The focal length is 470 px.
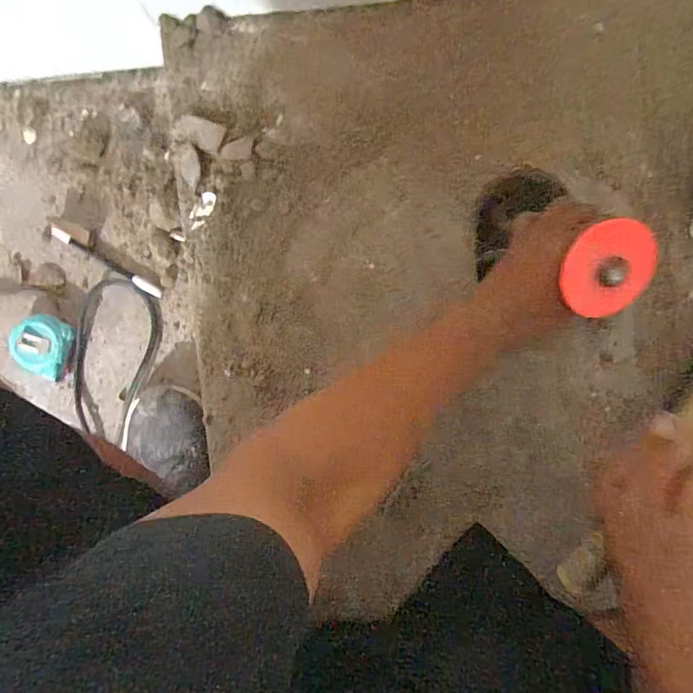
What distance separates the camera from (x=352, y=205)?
48.8 cm

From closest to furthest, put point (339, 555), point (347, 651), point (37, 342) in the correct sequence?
point (347, 651) → point (339, 555) → point (37, 342)

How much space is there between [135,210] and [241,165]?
0.555ft

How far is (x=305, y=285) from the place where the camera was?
48.8 cm

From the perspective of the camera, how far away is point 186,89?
0.476 m

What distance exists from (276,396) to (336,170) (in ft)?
0.797

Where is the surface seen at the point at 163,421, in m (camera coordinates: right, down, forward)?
(-0.210, 0.086, 0.537)

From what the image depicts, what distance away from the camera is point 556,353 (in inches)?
19.49

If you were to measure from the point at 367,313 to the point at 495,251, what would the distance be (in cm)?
14.9

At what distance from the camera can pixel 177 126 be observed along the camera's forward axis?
47.2cm

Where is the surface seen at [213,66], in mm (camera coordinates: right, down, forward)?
(-136, -285, 478)

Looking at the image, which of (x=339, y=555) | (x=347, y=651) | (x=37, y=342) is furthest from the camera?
(x=37, y=342)

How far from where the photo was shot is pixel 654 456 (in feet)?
1.111

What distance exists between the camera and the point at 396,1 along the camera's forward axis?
46.8cm

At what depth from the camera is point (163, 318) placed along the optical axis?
569 millimetres

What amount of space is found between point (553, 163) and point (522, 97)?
7.7cm

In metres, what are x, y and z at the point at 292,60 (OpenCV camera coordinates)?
(-0.056, -0.294, 0.481)

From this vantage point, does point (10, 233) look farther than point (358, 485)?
Yes

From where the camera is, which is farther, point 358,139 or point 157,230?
point 157,230

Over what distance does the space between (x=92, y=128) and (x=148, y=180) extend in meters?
0.087

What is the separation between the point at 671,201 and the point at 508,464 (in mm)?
319

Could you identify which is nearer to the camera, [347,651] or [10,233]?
[347,651]

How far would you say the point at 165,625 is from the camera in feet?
1.151
